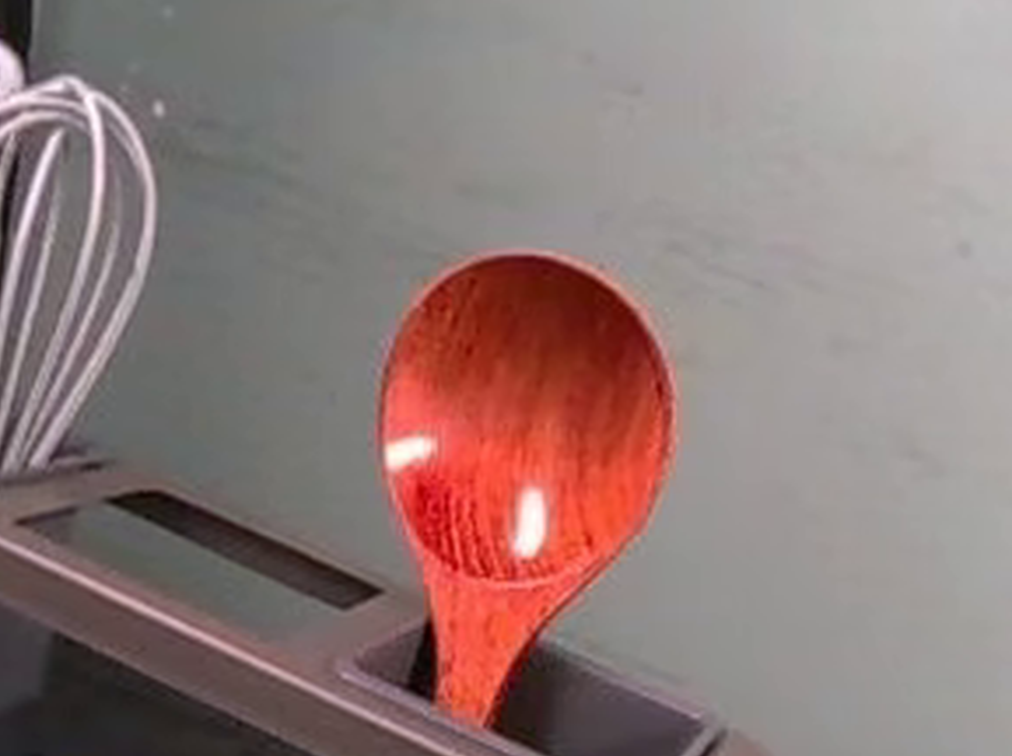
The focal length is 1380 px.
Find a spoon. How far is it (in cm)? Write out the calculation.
Location: (527, 383)
Edges: (397, 509), (670, 449)
Size in pixels = √((670 - 397)² + (509 - 449)²) = 280 px
Physical size ≈ 5.6 cm
Distance = focal length · physical size / size in pixels = 1380 · 5.6 / 280 = 27.6 cm
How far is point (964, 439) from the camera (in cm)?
77.3
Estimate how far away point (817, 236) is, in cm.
77.6
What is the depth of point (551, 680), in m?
0.287
